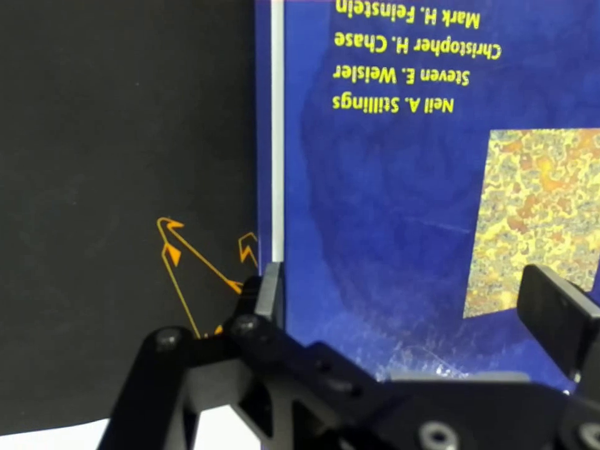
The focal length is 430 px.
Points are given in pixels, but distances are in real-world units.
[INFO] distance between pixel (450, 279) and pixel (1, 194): 15.5 centimeters
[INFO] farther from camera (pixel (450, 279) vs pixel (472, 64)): pixel (450, 279)
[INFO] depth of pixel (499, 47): 13.7 centimeters
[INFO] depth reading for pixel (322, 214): 13.5 centimeters
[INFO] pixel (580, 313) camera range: 11.9 centimeters
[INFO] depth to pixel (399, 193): 14.1 centimeters
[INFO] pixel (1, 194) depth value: 13.9 centimeters
